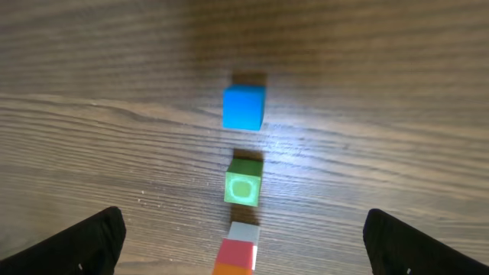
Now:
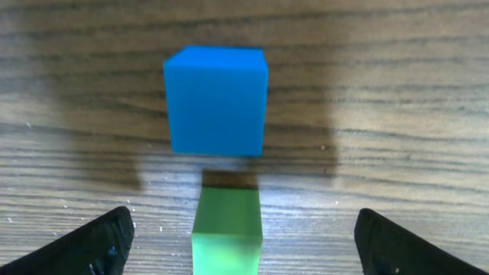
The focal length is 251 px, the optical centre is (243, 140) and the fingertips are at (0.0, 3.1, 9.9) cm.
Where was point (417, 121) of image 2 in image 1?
[347, 126]
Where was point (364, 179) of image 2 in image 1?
[323, 159]
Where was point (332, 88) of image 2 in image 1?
[300, 106]
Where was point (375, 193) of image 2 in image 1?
[330, 170]
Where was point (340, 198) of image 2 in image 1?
[310, 171]
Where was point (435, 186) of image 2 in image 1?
[366, 167]
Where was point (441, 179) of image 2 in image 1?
[368, 162]
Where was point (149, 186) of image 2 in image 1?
[205, 155]
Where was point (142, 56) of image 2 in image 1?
[212, 89]
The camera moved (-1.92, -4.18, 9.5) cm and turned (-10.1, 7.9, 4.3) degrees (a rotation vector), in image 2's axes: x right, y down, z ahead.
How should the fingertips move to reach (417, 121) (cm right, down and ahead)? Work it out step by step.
Match in image 1: (347, 126)
Lens distortion: small
With the camera's turn undone = (347, 126) rotated by (10.1, -7.9, -4.3) degrees = (308, 76)
Shift in x = 308 − 417 = -109 px
Pixels from centre = 308 − 243 = 65 px
Depth = (focal length × move right − pixels from centre × move ahead) ÷ shift = (251 × (-1.92) − 65 × 9.5) ÷ (-109) = (-481.92 − 617.5) ÷ (-109) = -1099.42 ÷ (-109) = 10.1 cm
Right of the camera = (x − centre x) × depth ÷ focal length = (417 − 243) × 10.1 ÷ 251 = 7.0 cm
Down from the camera = (y − centre y) × depth ÷ focal length = (121 − 140) × 10.1 ÷ 251 = -0.8 cm
From the fingertips = (right, down, depth) − fingertips = (7.0, -0.8, 10.1) − (0.0, 3.1, 9.9) = (7.0, -3.9, 0.2) cm
Would closing now pinch that exact spot? no
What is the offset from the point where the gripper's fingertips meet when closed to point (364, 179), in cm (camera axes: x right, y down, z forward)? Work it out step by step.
Match in image 1: (323, 159)
Lens distortion: small
With the camera's turn undone = (323, 159) rotated by (10.1, -7.9, -4.3) degrees = (286, 110)
Shift in x = 286 − 364 = -78 px
Pixels from centre = 286 − 243 = 43 px
Depth = (focal length × move right − pixels from centre × move ahead) ÷ shift = (251 × (-1.92) − 43 × 9.5) ÷ (-78) = (-481.92 − 408.5) ÷ (-78) = -890.42 ÷ (-78) = 11.4 cm
Right of the camera = (x − centre x) × depth ÷ focal length = (364 − 243) × 11.4 ÷ 251 = 5.5 cm
Down from the camera = (y − centre y) × depth ÷ focal length = (179 − 140) × 11.4 ÷ 251 = 1.8 cm
From the fingertips = (right, down, depth) − fingertips = (5.5, 1.8, 11.4) − (0.0, 3.1, 9.9) = (5.5, -1.3, 1.5) cm
Would closing now pinch that exact spot? no
